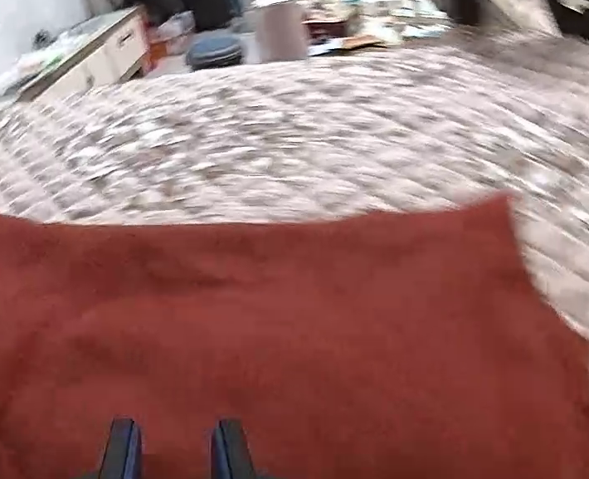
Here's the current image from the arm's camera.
Need the camera-distance difference: the point at (2,158) minus the point at (398,200). Measure in centimetres.
about 13.9 centimetres
Can you tell how far the point at (269,337) is from the camera, in centimetres?
about 18.7 centimetres
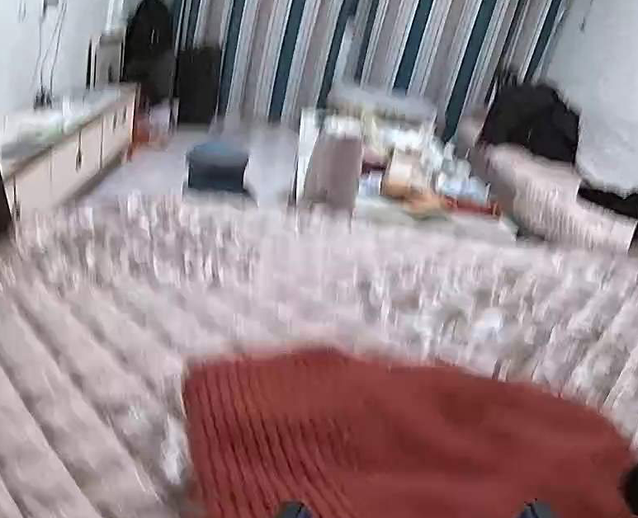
Need the camera-distance difference: the point at (379,93) minus the point at (387,352). Measure in centimetres.
about 355.2 centimetres
Can you tell how far the point at (353,108) is from the camera, in centimetres?
about 331.1 centimetres
